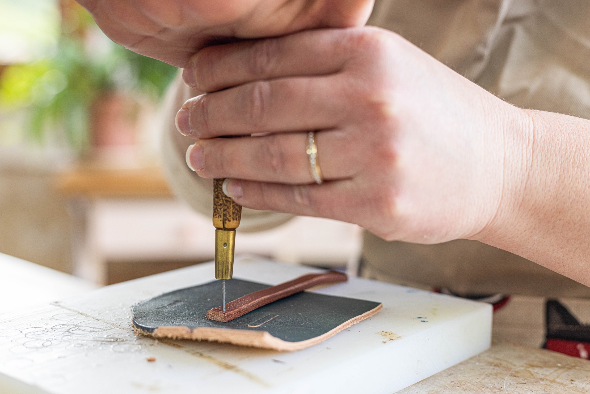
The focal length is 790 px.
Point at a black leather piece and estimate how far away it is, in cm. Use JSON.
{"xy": [282, 326], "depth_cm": 31.5}
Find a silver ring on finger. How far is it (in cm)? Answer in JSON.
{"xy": [313, 158], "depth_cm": 28.4}
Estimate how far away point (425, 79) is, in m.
0.28
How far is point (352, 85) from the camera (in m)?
0.28
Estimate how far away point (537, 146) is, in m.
0.31
